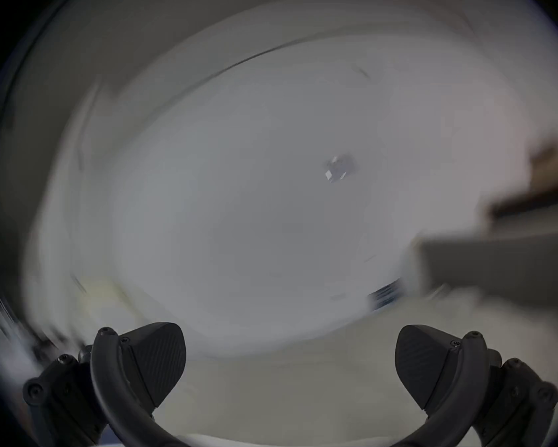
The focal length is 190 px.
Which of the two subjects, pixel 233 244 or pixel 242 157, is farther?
pixel 242 157

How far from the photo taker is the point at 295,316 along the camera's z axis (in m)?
1.102

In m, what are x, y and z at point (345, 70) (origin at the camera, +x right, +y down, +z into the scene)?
(0.614, -1.530, 1.383)

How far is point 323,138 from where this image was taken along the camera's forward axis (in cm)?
128.9

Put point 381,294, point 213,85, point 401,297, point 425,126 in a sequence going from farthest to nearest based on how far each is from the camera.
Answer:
point 213,85, point 425,126, point 381,294, point 401,297

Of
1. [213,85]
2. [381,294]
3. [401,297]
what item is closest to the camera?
[401,297]

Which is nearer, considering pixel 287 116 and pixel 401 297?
pixel 401 297

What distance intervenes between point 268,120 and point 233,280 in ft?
4.047

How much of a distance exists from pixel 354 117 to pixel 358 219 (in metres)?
0.848

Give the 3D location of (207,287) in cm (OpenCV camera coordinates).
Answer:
(-50.0, 43.9, 120.1)

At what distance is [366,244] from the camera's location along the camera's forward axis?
1.130m

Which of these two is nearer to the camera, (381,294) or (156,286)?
(381,294)

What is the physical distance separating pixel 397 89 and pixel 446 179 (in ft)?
3.261

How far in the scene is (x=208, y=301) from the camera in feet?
3.878

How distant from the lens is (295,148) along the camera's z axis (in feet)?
4.276

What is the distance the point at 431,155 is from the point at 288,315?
1.670m

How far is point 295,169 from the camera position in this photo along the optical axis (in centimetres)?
127.5

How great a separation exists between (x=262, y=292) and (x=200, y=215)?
70.3cm

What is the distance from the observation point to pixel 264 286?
116.2 centimetres

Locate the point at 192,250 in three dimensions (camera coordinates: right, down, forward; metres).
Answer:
(-0.626, 0.189, 1.264)

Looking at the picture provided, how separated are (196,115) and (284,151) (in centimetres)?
97.8

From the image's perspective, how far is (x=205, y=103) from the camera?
1.528m

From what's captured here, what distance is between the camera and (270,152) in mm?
1322
